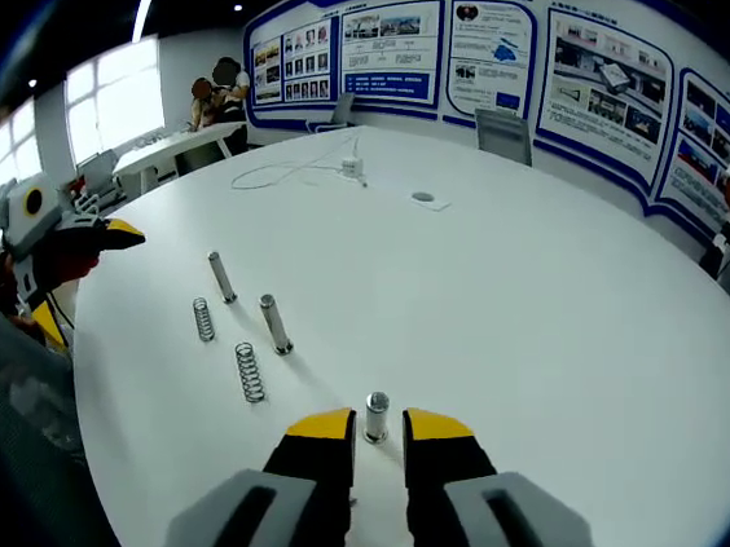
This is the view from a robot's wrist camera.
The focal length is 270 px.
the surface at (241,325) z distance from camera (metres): 0.238
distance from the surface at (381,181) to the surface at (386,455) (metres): 0.485
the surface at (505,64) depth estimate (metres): 1.343
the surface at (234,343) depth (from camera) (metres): 0.221
